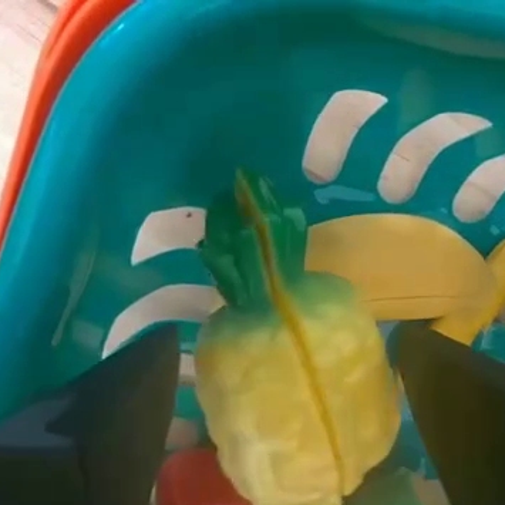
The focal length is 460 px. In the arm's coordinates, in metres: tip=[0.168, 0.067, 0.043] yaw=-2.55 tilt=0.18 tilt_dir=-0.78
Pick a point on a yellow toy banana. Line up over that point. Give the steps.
Yellow toy banana: pixel (406, 270)
Where the gripper would land: (296, 336)
Error right in the image ≈ 0.032 m
Error up in the image ≈ 0.011 m
Image right, in the arm's axes = (cos(yaw), sin(yaw)) = (cos(-2.55), sin(-2.55)) = (-0.830, -0.558)
Image up, in the arm's axes = (-sin(yaw), cos(yaw)) = (0.558, -0.830)
Move = error right * image right + error up * image up = 0.032 * (-0.830, -0.558) + 0.011 * (0.558, -0.830) = (-0.020, -0.027) m
Target = tip + move = (0.168, 0.067) + (-0.020, -0.027) = (0.148, 0.040) m
Length of the move = sqrt((-0.020)^2 + (-0.027)^2) = 0.034 m
Lined up already (within 0.02 m)? 0.034 >= 0.02, so no
